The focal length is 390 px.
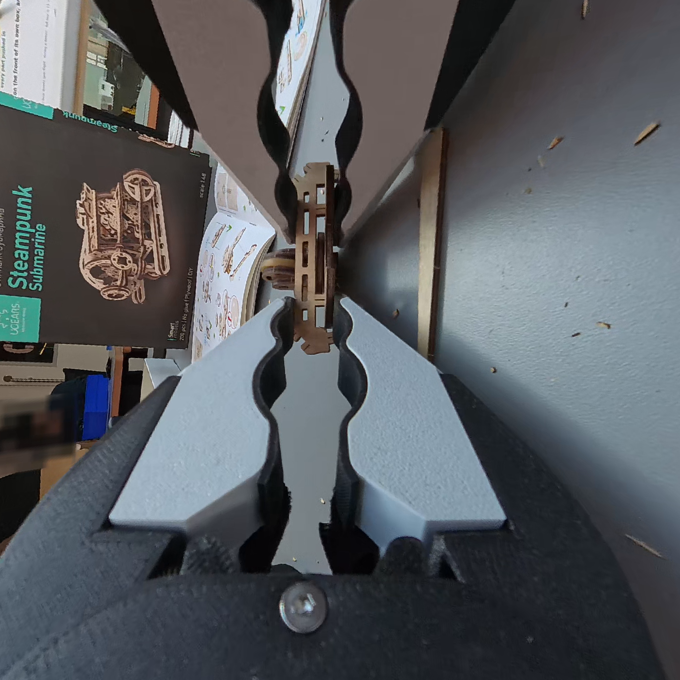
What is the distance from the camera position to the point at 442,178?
125mm

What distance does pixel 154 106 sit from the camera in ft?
4.864

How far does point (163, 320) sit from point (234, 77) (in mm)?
331

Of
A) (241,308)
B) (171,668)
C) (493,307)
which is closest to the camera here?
(171,668)

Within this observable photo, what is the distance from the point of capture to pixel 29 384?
3960 millimetres

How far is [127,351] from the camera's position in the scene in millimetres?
1665

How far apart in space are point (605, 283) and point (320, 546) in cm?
14.7

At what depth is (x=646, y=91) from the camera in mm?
82

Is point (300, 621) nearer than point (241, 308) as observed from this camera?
Yes

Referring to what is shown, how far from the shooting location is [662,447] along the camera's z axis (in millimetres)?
77

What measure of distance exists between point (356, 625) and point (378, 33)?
11.2 cm

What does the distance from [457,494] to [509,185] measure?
8.1 cm

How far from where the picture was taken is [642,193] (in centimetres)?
8.2

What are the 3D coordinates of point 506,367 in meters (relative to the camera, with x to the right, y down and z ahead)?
(0.042, 0.007, 0.104)

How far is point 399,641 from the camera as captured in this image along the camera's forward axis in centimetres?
4.8

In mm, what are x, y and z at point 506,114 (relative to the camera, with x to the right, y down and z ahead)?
(45, -61, 109)

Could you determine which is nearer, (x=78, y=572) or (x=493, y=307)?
(x=78, y=572)

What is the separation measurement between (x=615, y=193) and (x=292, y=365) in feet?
0.496

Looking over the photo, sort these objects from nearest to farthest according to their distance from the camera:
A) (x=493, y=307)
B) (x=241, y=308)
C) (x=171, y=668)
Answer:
1. (x=171, y=668)
2. (x=493, y=307)
3. (x=241, y=308)

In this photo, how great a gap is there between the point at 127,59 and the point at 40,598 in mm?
5093

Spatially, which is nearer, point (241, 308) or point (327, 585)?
point (327, 585)

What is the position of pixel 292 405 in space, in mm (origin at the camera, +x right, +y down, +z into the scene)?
(-25, 34, 201)

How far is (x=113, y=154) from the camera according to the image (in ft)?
1.068
